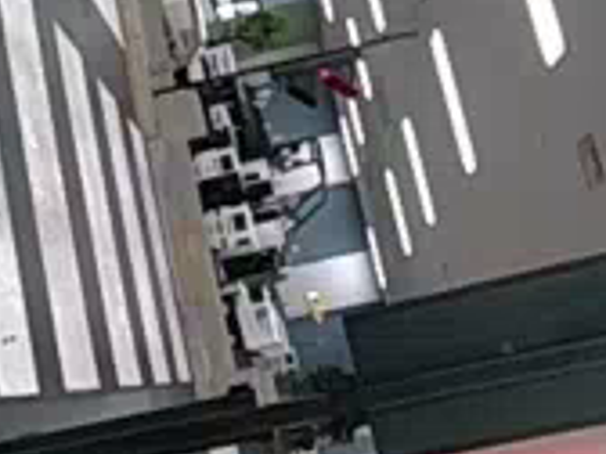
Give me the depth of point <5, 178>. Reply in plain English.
Depth: 3.10 m.
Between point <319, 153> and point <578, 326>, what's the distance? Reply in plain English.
That's roughly 5.88 m.
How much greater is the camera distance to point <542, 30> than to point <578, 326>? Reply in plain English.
Estimated 3.03 m.
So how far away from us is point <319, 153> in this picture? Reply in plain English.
Somewhere near 7.53 m.
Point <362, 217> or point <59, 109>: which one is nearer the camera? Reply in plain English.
That would be point <59, 109>.
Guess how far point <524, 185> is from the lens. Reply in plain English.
Looks like 5.75 m.
